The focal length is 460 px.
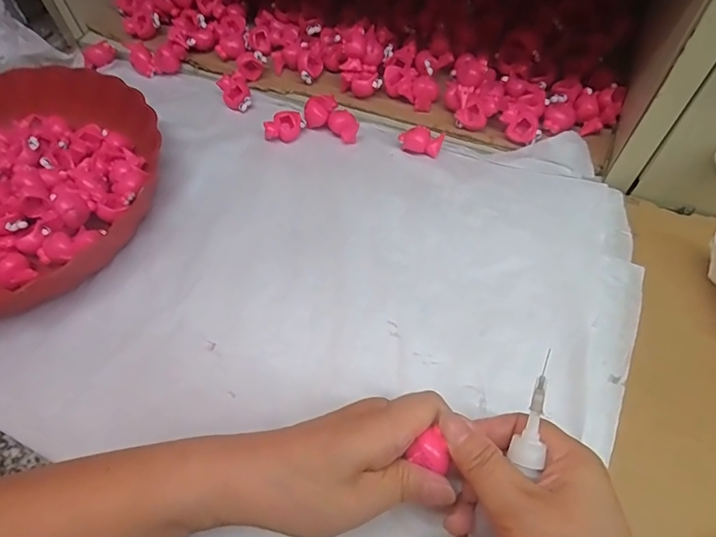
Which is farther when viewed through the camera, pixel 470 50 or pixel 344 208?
pixel 470 50

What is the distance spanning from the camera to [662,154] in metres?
0.338

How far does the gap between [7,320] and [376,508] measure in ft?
0.930

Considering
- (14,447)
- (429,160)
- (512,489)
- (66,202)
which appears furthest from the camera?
(429,160)

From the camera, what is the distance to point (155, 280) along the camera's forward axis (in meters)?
0.344

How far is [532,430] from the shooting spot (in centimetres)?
22.6

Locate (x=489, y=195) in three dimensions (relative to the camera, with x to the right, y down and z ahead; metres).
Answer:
(0.104, -0.057, 0.366)

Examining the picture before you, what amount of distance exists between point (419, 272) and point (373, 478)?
15.8 cm

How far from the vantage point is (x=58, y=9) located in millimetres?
476

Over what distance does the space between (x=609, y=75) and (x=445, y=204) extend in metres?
0.206

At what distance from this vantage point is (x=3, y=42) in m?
0.435

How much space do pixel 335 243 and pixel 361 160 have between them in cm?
9.2

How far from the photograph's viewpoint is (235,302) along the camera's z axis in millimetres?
333

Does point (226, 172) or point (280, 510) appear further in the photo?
point (226, 172)

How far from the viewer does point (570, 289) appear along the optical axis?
317mm

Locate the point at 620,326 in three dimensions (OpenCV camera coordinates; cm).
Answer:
(17.2, 3.8, 30.4)

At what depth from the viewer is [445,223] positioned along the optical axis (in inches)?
14.09

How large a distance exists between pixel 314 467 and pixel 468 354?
0.448ft

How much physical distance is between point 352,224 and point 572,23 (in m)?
0.296

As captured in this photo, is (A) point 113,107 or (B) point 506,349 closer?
(B) point 506,349

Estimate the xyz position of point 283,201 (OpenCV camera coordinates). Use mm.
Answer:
(-61, -56, 385)

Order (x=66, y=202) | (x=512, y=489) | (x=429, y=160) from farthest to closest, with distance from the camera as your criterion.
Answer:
(x=429, y=160)
(x=66, y=202)
(x=512, y=489)

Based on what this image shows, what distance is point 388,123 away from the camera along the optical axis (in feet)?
1.409
